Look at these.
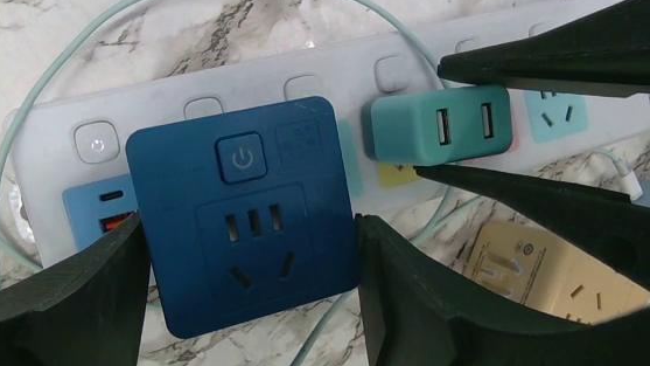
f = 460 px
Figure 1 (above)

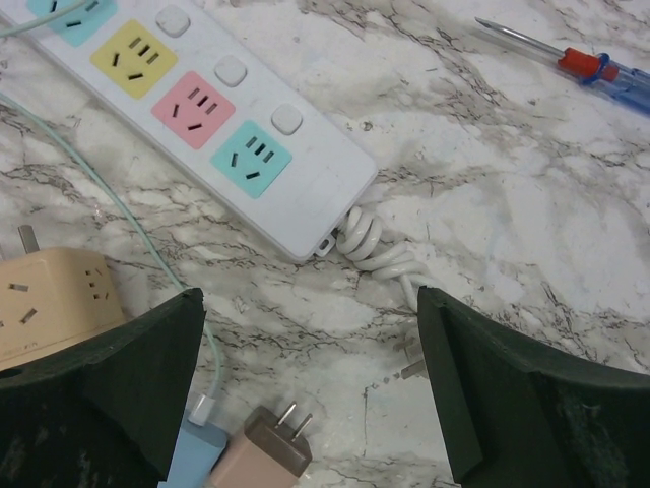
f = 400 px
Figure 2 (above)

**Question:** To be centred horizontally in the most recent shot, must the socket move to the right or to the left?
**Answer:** right

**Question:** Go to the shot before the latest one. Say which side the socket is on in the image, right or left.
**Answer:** right

